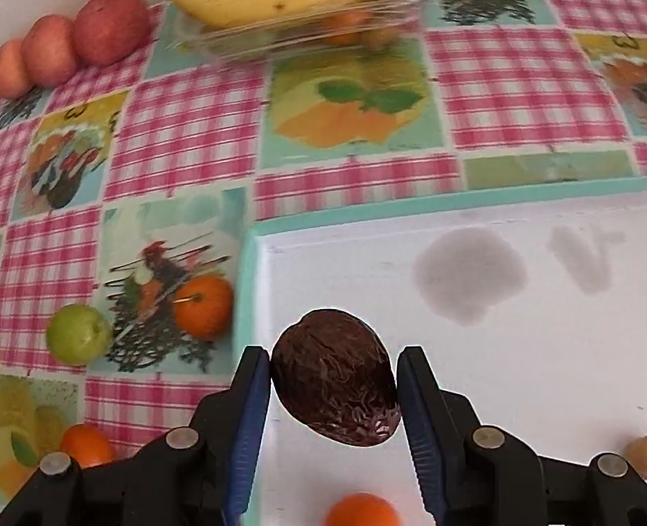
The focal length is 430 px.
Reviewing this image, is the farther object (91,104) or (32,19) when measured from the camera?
(32,19)

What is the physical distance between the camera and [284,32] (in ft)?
0.786

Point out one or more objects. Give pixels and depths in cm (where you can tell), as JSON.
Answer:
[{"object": "dark wrinkled fruit", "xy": [334, 387], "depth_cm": 11.3}, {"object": "small brown fruit", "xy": [645, 457], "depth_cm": 14.3}, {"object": "white tray", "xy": [503, 193], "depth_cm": 19.5}, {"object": "clear plastic box", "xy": [386, 10]}]

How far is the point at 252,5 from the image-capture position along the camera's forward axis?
231 mm

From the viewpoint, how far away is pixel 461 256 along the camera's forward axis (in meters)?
0.214

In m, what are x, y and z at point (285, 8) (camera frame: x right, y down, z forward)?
(-0.025, -0.159, 0.232)

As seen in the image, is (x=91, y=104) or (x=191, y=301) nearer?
(x=191, y=301)

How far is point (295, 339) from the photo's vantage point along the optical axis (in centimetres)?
11.8

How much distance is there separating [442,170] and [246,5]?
16.1 centimetres

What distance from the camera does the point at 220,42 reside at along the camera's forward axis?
24.4 centimetres

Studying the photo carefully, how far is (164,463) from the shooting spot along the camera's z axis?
0.216ft

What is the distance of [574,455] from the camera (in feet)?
0.553

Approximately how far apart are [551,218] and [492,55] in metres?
0.130

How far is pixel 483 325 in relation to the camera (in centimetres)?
20.1

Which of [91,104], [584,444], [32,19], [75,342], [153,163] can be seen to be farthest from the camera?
[32,19]

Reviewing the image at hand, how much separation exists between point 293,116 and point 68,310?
18.6cm

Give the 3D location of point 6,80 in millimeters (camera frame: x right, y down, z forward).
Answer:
(-346, -194, 335)

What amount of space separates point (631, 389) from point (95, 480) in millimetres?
230
